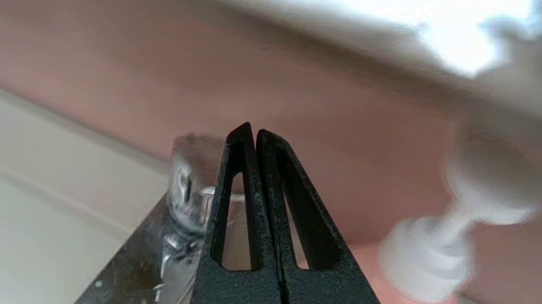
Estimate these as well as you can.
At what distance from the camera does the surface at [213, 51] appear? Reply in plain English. The surface at [213, 51] has a depth from the camera of 9.6 inches.
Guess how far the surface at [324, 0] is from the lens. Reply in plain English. The distance between the lens and the surface at [324, 0] is 8.2 inches.
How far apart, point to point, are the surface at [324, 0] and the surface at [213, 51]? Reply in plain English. The actual distance between the surface at [324, 0] and the surface at [213, 51] is close to 2.8 inches.
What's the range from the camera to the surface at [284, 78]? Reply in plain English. From the look of it, the surface at [284, 78] is 9.4 inches from the camera.
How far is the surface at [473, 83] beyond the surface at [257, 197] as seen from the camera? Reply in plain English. Taking the surface at [257, 197] as the reference, the surface at [473, 83] is farther away by 4.2 inches.
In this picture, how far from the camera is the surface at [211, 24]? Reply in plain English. The surface at [211, 24] appears at a camera distance of 9.3 inches.
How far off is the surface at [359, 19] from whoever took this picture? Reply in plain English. From the look of it, the surface at [359, 19] is 8.2 inches from the camera.
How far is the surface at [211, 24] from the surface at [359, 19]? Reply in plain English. distance from the surface at [211, 24] to the surface at [359, 19] is roughly 3.2 inches
